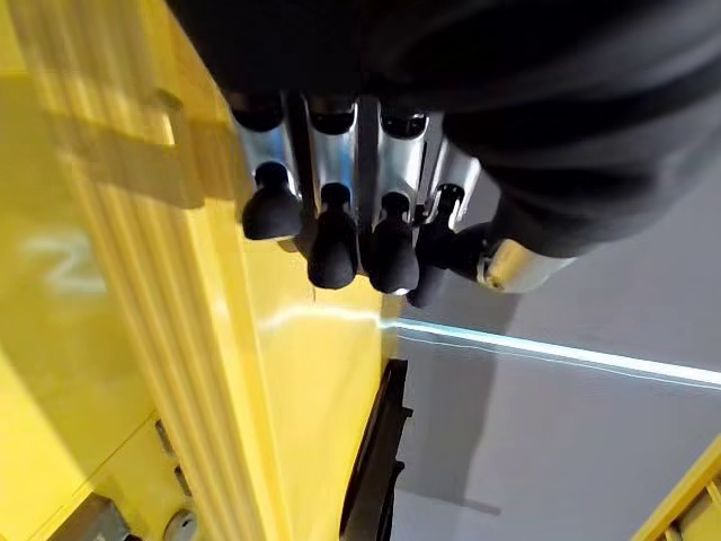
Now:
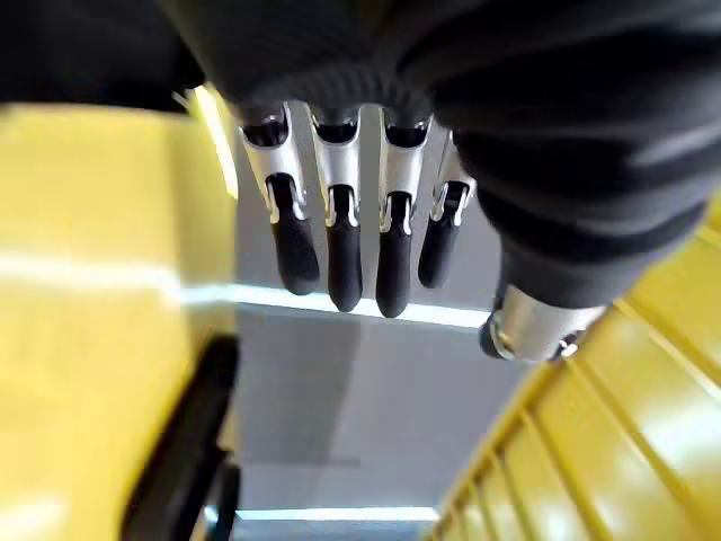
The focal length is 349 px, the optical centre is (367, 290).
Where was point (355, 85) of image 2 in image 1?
on the gripper
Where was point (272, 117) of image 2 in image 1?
on the gripper
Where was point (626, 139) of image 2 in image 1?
on the gripper
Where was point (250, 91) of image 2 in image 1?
on the gripper
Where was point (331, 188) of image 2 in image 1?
on the gripper
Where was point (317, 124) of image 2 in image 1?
on the gripper
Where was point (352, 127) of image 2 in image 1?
on the gripper
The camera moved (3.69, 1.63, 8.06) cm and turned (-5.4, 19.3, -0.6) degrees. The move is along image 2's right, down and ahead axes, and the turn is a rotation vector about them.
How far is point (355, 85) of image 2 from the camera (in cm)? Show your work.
In image 1: it moves with the camera, so can't triangulate
Depth ≈ 6.4 cm
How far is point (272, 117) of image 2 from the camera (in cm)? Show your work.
In image 1: it moves with the camera, so can't triangulate
Depth ≈ 9.1 cm
